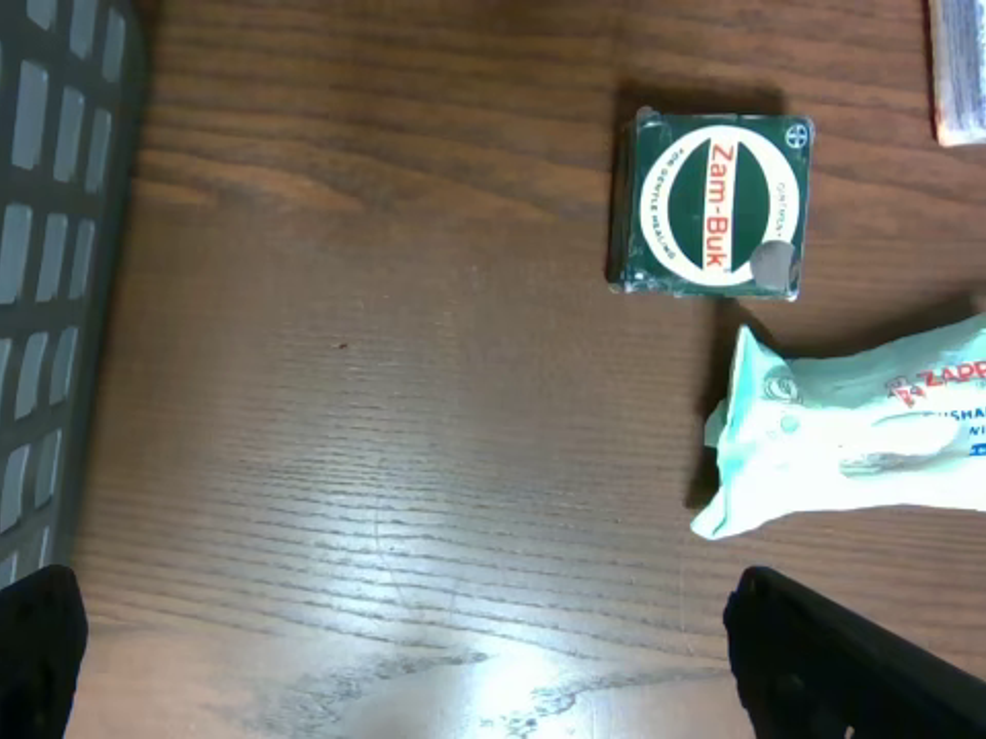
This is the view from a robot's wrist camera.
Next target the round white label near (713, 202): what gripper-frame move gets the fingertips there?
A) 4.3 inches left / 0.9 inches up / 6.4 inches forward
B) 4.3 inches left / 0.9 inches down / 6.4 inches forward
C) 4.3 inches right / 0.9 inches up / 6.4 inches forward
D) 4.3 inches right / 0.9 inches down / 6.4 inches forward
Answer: C) 4.3 inches right / 0.9 inches up / 6.4 inches forward
